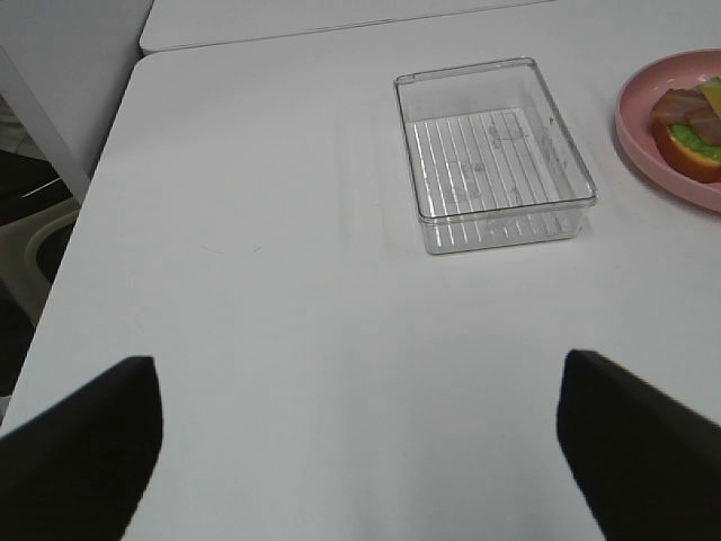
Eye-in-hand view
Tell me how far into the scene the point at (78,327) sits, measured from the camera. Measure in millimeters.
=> 441 millimeters.
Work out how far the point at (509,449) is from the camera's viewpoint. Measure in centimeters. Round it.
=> 35 centimeters.
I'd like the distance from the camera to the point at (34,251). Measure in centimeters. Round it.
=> 92 centimeters.
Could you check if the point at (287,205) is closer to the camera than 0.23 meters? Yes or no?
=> No.
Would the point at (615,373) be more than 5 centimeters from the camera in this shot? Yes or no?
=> Yes.
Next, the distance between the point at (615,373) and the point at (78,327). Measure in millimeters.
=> 433 millimeters.
